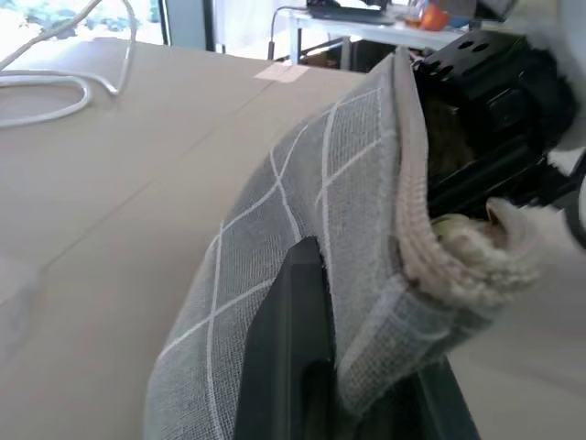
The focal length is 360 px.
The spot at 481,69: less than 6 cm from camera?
Nope.
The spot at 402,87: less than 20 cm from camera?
Yep.
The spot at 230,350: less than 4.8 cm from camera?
Nope.
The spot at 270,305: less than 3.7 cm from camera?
Nope.
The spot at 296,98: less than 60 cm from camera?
Yep.
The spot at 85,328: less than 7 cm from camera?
Nope.
